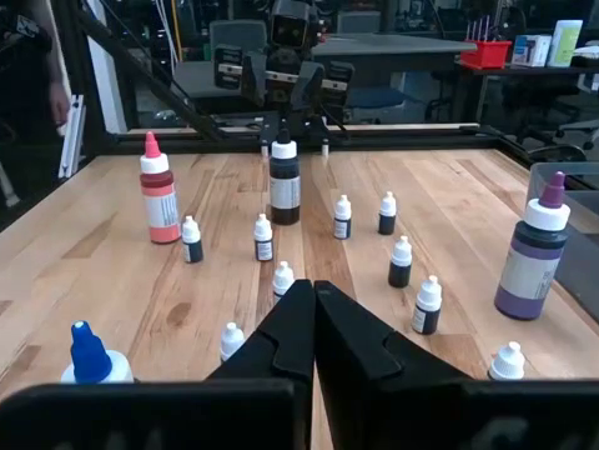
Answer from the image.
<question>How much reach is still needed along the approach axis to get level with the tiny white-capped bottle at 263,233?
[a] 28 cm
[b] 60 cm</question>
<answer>a</answer>
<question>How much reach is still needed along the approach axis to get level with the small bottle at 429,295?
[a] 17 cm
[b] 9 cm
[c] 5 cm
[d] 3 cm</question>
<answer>a</answer>
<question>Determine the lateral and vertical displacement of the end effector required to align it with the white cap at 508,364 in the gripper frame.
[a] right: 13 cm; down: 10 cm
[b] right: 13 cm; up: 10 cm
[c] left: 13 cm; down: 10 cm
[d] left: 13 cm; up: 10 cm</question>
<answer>a</answer>
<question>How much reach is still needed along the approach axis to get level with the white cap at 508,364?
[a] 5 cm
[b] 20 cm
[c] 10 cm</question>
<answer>c</answer>
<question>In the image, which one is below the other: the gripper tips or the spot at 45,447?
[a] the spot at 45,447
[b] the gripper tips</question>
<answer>a</answer>
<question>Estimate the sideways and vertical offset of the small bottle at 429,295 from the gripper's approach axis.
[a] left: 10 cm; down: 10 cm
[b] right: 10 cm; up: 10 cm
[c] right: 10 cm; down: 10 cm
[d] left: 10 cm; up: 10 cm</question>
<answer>c</answer>
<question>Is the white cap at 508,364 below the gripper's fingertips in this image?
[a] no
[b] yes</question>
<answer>b</answer>
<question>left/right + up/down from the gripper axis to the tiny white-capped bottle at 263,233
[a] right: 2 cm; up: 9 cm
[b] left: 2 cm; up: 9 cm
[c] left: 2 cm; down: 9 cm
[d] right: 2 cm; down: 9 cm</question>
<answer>c</answer>
